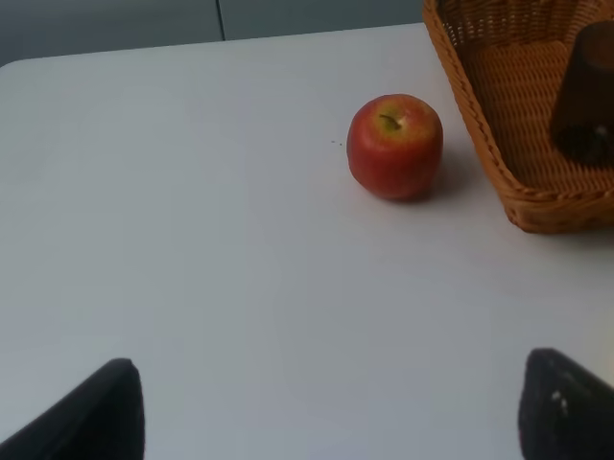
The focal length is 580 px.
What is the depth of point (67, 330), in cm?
42.9
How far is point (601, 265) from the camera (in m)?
0.454
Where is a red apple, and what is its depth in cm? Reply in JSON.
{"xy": [394, 145], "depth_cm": 45.5}
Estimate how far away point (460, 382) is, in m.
0.395
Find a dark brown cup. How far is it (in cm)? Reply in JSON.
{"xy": [586, 90], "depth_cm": 46.0}
